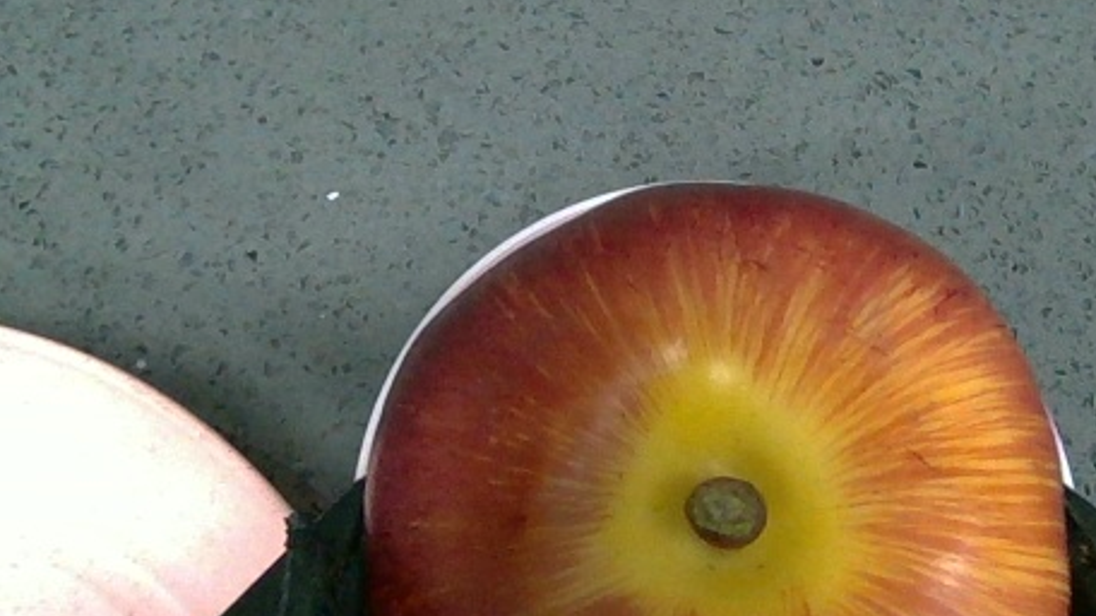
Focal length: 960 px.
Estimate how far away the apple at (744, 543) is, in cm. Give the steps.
Physical span ≈ 6.1 cm
Endpoints: (368, 543), (1063, 543)
Span in the image = 1063 - 368 = 695 px
Distance = focal length × physical span / span in the image = 960 × 6.1 / 695 = 8.4 cm
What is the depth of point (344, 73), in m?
0.238
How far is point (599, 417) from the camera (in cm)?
8.3
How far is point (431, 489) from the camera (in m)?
0.084
